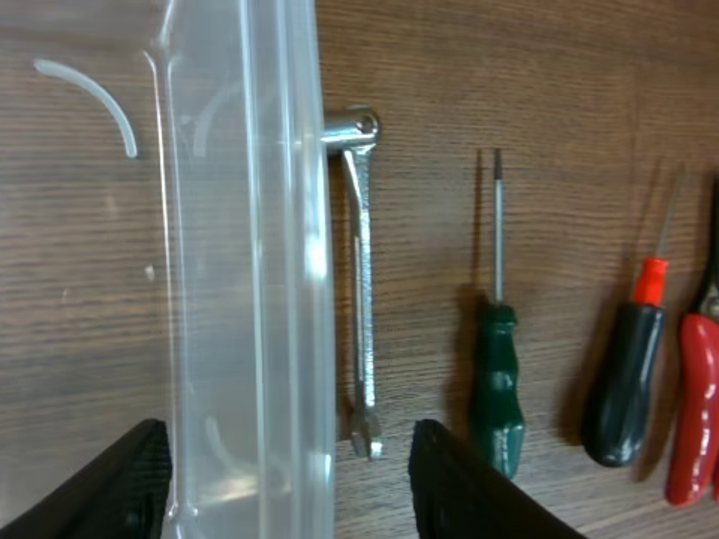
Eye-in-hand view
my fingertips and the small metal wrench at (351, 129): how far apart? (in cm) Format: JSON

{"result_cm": 11.1}

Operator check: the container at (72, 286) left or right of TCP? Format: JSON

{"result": "left"}

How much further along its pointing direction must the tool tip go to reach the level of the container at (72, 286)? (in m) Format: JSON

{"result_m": 0.067}

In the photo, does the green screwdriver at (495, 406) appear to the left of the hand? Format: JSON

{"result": false}

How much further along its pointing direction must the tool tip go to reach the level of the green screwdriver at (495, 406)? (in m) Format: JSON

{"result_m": 0.080}

